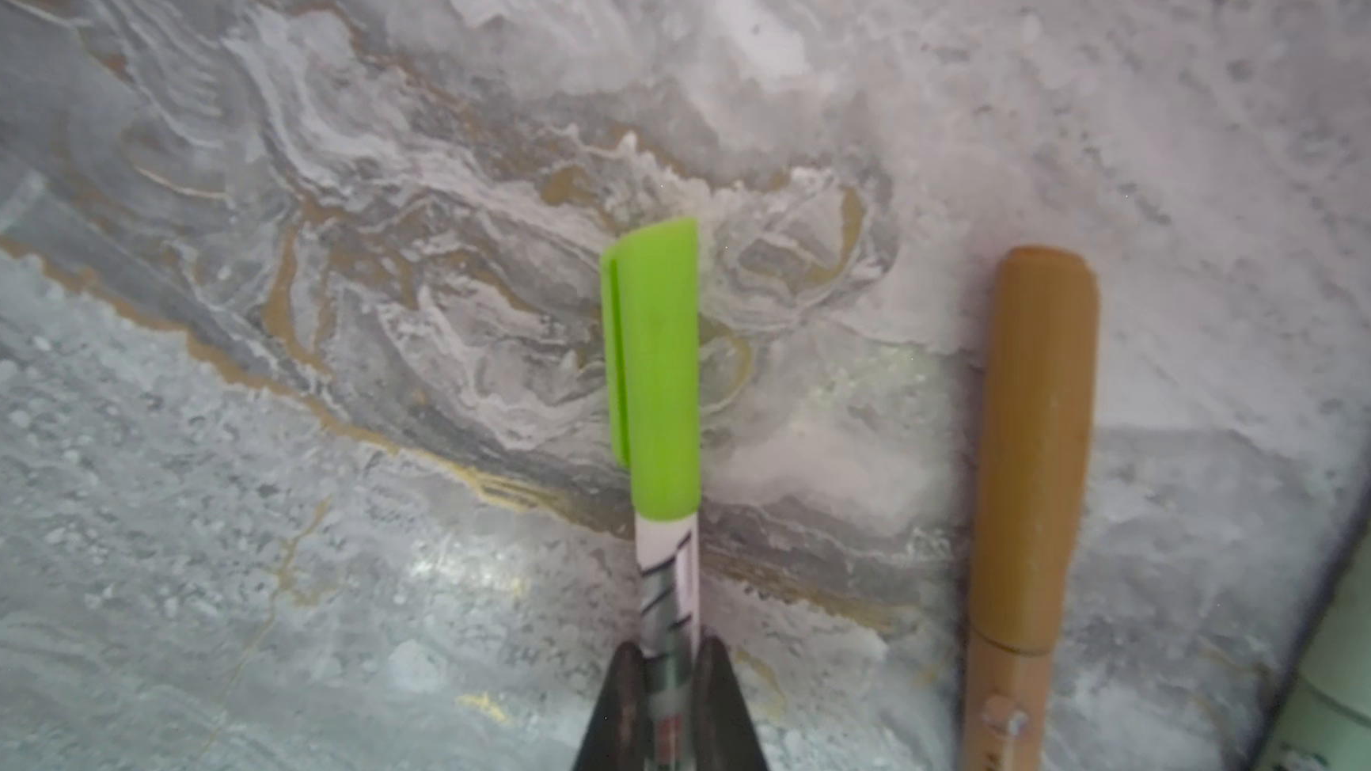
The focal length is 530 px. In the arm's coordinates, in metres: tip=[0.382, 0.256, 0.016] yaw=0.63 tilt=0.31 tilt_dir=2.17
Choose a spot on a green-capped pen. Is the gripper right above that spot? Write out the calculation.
Green-capped pen: at (647, 440)
Where the gripper would land: (669, 673)
Offset right in the picture ≈ -0.003 m
Offset up in the picture ≈ 0.043 m
Picture right, in the arm's axes = (cos(yaw), sin(yaw)) = (cos(0.63), sin(0.63)) = (0.808, 0.589)
Picture up, in the arm's axes = (-sin(yaw), cos(yaw)) = (-0.589, 0.808)
Move = offset right × picture right + offset up × picture up = -0.003 × (0.808, 0.589) + 0.043 × (-0.589, 0.808) = (-0.028, 0.033) m
New position = tip + move = (0.382, 0.256) + (-0.028, 0.033) = (0.354, 0.289) m
Distance to move = √((-0.028)² + 0.033²) = 0.043 m
Lined up (within 0.02 m)? 0.043 ≥ 0.02, so no
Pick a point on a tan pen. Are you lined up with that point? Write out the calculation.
Tan pen: at (1042, 337)
Where the gripper would land: (669, 673)
Offset right in the picture ≈ 0.053 m
Offset up in the picture ≈ 0.058 m
Picture right, in the arm's axes = (cos(yaw), sin(yaw)) = (cos(0.63), sin(0.63)) = (0.808, 0.589)
Picture up, in the arm's axes = (-sin(yaw), cos(yaw)) = (-0.589, 0.808)
Move = offset right × picture right + offset up × picture up = 0.053 × (0.808, 0.589) + 0.058 × (-0.589, 0.808) = (0.009, 0.078) m
New position = tip + move = (0.382, 0.256) + (0.009, 0.078) = (0.391, 0.334) m
Distance to move = √(0.009² + 0.078²) = 0.079 m
Lined up (within 0.02 m)? 0.079 ≥ 0.02, so no
